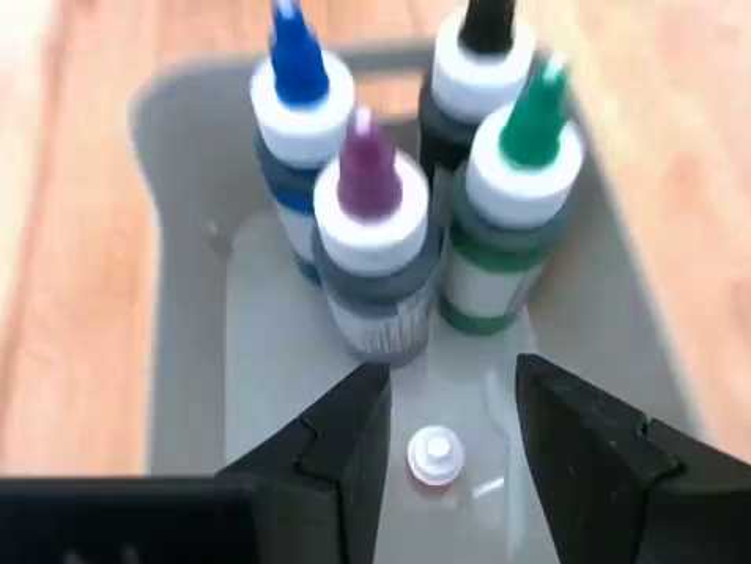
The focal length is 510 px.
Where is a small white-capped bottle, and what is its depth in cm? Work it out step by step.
Location: (435, 457)
Edges: (436, 426), (436, 486)
Apparent span = 486 - 426 = 60 px
Actual span ~ 2.0 cm
Depth = focal length * actual span / apparent span = 510 * 2.0 / 60 = 17.0 cm
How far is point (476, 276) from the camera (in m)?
0.16
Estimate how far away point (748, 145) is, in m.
0.25
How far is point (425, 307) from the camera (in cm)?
16.0
